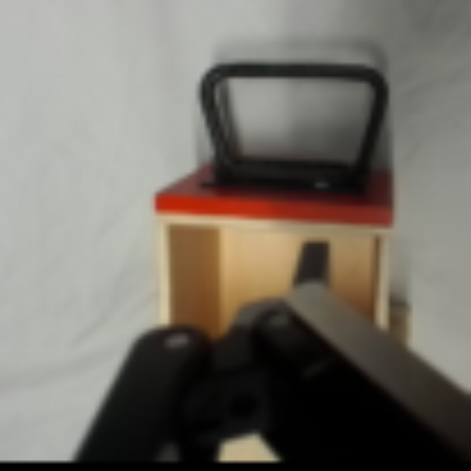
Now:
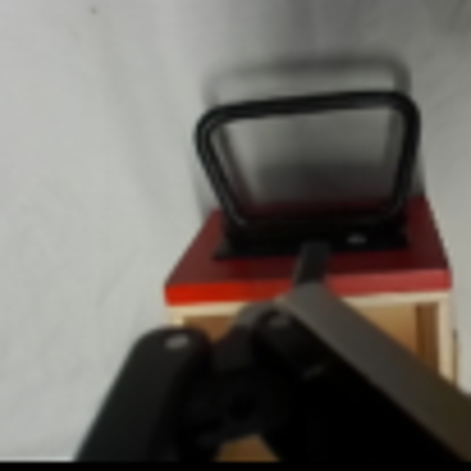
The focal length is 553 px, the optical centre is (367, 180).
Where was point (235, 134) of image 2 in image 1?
[233, 91]
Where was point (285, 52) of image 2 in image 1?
[286, 32]
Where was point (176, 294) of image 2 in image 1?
[164, 204]
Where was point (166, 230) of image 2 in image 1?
[165, 177]
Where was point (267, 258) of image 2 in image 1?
[245, 191]
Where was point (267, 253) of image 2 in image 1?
[246, 188]
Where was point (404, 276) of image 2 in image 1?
[355, 211]
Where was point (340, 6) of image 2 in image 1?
out of view
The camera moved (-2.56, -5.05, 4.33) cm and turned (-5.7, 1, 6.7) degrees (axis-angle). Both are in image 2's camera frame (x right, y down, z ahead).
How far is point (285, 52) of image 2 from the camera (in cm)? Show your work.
Same point in image 1: (286, 32)
Lens distortion: small
Without the rotation = (286, 32) rotated by (5.7, -1, -6.7) degrees = (253, -18)
Shift in y = -18 - 52 = -70 px
Pixels from centre = -18 - 180 = -198 px
Depth = (focal length * move down - pixels from centre * move ahead) / shift = (553 * (-5.05) - (-198) * 4.33) / (-70) = (-2792.65 - (-857.34)) / (-70) = -1935.31 / (-70) = 27.6 cm
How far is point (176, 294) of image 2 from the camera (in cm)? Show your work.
Same point in image 1: (164, 204)
Lens distortion: small
Without the rotation = (164, 204) rotated by (5.7, -1, -6.7) degrees = (154, 173)
Shift in y = 173 - 294 = -121 px
Pixels from centre = 173 - 180 = -7 px
Depth = (focal length * move down - pixels from centre * move ahead) / shift = (553 * (-5.05) - (-7) * 4.33) / (-121) = (-2792.65 - (-30.31)) / (-121) = -2762.34 / (-121) = 22.8 cm
